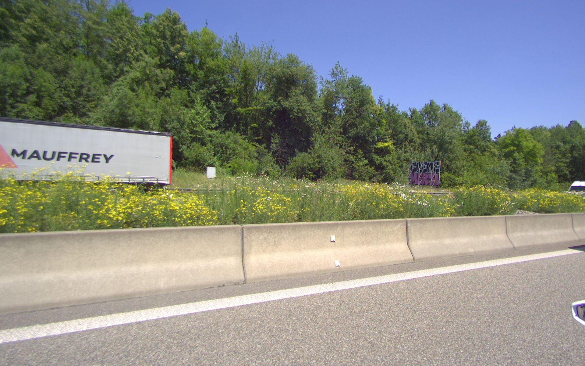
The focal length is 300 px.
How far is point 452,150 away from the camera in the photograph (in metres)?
54.8

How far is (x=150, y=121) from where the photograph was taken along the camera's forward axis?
2617 cm

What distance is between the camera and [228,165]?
104 ft

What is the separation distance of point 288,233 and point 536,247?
22.6ft

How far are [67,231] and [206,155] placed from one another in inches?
1040

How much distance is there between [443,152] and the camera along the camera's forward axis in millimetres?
51413

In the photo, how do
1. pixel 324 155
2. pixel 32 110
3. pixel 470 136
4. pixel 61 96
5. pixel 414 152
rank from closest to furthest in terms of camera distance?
pixel 32 110 < pixel 61 96 < pixel 324 155 < pixel 414 152 < pixel 470 136

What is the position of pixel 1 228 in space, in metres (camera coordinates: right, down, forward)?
(-3.71, 0.53, 3.80)

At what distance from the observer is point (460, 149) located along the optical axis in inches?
2109

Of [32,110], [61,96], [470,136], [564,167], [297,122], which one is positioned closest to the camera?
[32,110]

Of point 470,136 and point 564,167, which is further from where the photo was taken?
point 564,167

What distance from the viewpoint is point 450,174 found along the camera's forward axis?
52776 mm

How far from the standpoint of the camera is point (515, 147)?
62887mm

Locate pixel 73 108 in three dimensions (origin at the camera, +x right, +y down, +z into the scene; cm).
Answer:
(-2188, -733, 2971)

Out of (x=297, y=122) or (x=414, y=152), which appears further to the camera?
(x=414, y=152)

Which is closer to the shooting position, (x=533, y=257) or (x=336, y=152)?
(x=533, y=257)

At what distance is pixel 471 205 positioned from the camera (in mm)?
8624

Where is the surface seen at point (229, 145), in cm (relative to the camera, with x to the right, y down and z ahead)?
(-739, -435, 3397)

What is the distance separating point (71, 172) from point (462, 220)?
7796mm

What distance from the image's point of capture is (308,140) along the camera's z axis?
37.6 metres

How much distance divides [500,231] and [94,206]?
890 centimetres

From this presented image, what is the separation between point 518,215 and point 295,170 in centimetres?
2603

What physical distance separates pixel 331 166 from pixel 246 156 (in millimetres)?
11097
